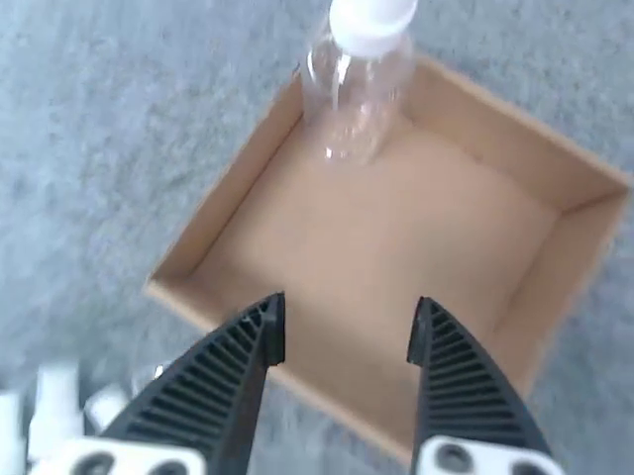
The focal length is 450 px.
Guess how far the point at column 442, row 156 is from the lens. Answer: Approx. 248mm.
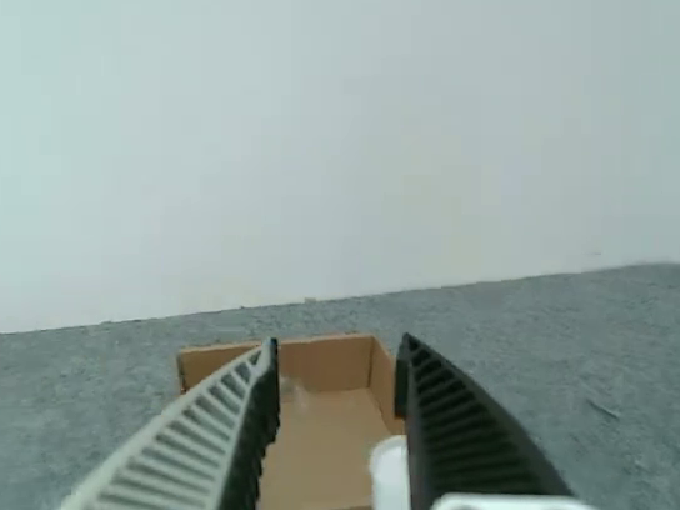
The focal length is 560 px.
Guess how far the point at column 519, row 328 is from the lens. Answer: Approx. 544mm.
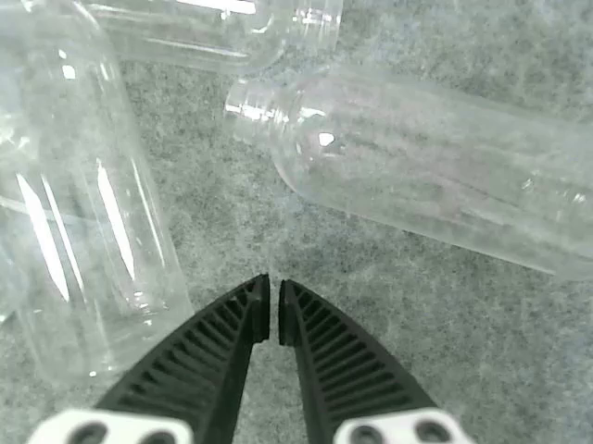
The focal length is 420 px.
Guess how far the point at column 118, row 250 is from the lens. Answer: Approx. 143mm.
